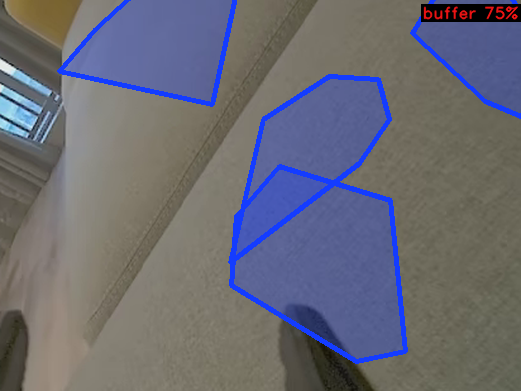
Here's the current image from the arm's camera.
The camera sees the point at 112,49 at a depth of one hundred sixteen centimetres.
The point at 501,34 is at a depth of twenty-four centimetres.
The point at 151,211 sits sixty-three centimetres from the camera.
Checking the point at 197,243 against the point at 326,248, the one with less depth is the point at 326,248.
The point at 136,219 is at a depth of sixty-three centimetres.
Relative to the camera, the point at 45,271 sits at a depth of two hundred fifty-seven centimetres.
